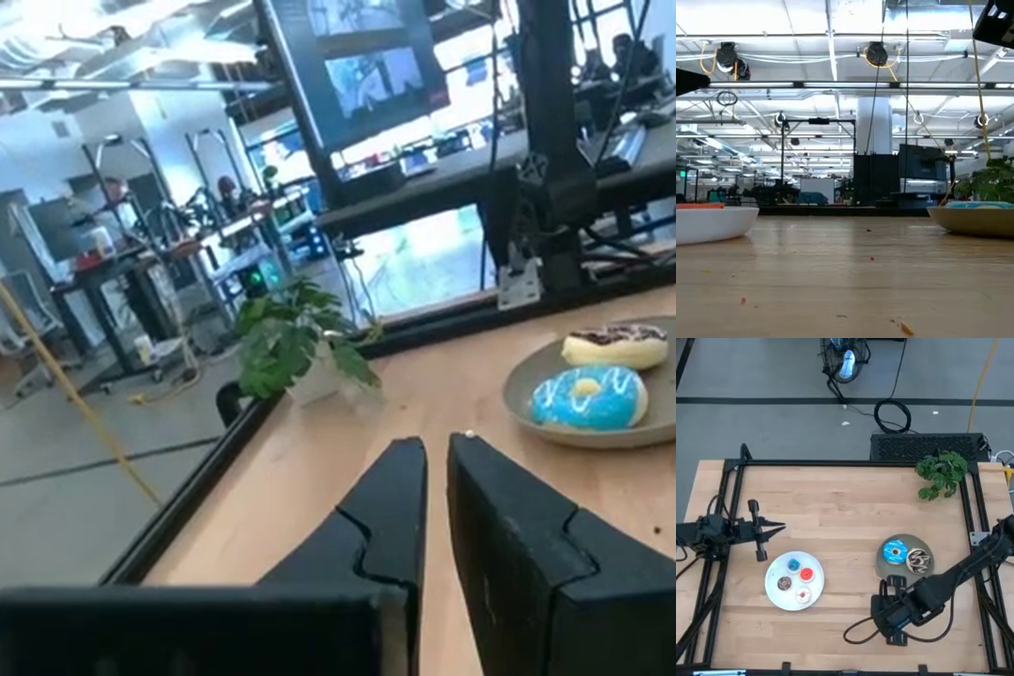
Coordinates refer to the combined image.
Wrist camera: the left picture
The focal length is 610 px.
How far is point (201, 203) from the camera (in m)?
4.53
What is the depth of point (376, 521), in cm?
7.2
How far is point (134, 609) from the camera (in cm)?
3.5
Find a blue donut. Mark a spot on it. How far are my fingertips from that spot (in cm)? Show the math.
Where the fingertips would meet: pixel (429, 450), depth ~ 11.0 cm
Blue donut: pixel (590, 399), depth ~ 44.0 cm
Forward = object depth - fingertip depth = 44.0 - 11.0 = 33.0 cm
Right of the fingertips ~ 14.8 cm
Down from the fingertips ~ 2.0 cm
Total distance = sqrt(forward**2 + right**2 + down**2) = sqrt(33.0**2 + 14.8**2 + 2.0**2) = 36.2 cm
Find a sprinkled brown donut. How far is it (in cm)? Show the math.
Pixel: (617, 346)
Edges: (562, 346), (667, 346)
Span in the image = 667 - 562 = 105 px
True span ~ 8.2 cm
Distance = focal length * true span / span in the image = 610 * 8.2 / 105 = 47.6 cm
